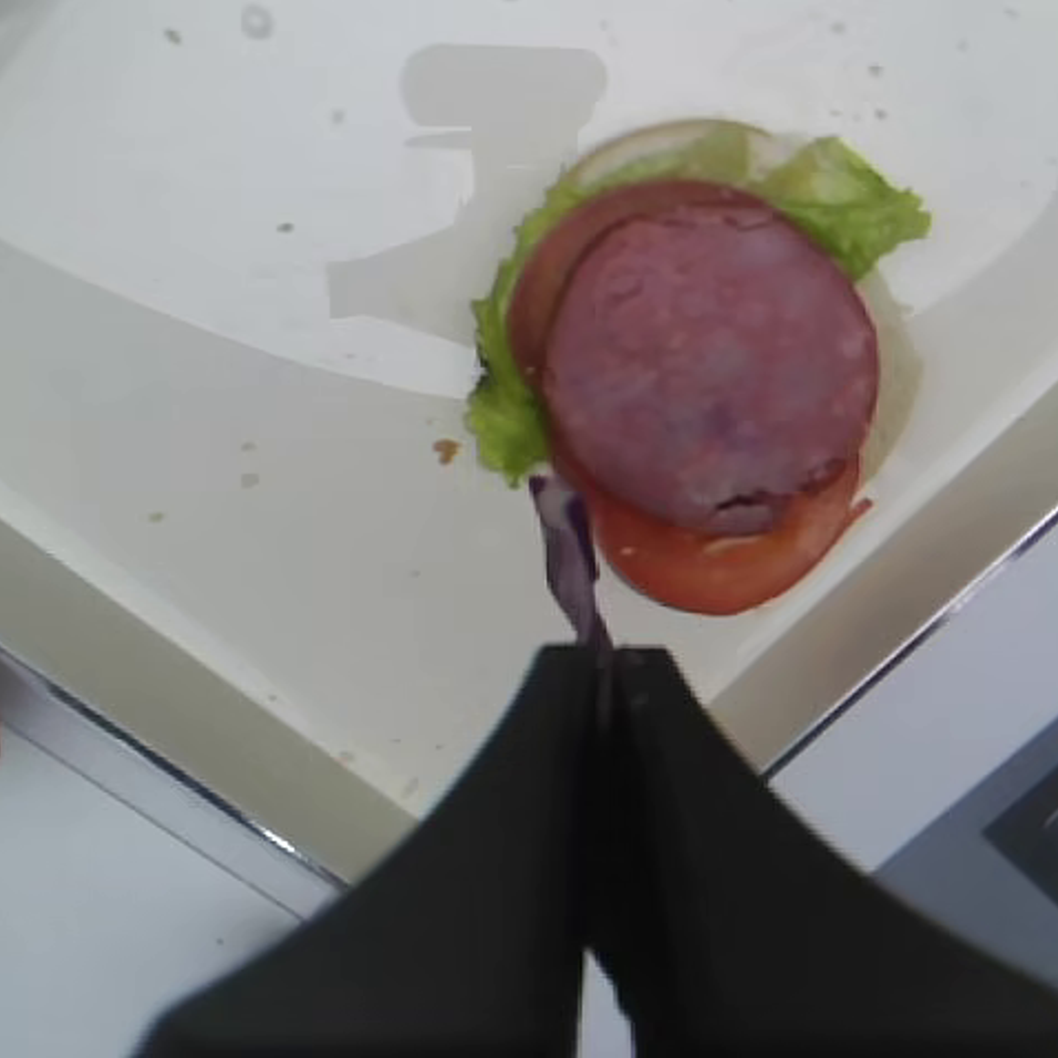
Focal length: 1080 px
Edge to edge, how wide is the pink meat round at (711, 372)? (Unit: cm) 5.9
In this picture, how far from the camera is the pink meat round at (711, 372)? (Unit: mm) 201
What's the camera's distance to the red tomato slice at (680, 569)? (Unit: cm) 22.2
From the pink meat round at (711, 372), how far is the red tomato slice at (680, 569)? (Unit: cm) 4.4
